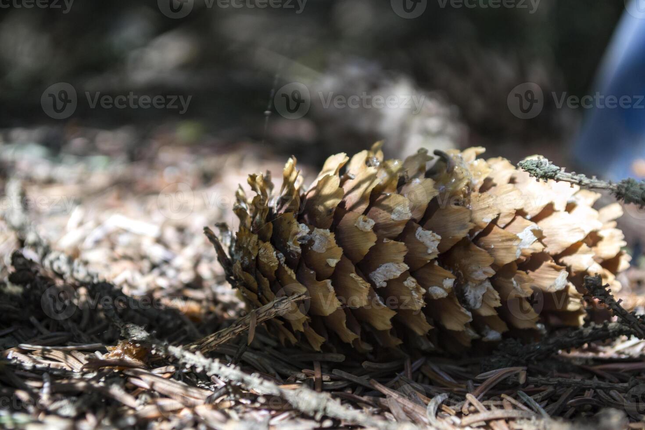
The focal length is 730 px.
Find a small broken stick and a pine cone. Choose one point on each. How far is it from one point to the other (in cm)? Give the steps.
Small broken stick: at (247, 322), depth ≈ 17.4 cm
Pine cone: at (419, 250), depth ≈ 18.2 cm
Difference across the image ≈ 4.5 cm
Depth difference = 18.2 − 17.4 = 0.8 cm
Straight-line distance = √(difference across the image² + depth difference²) = √(4.5² + 0.8²) = 4.6 cm
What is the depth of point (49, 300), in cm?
20.3
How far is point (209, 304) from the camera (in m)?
0.221
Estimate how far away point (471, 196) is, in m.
0.188
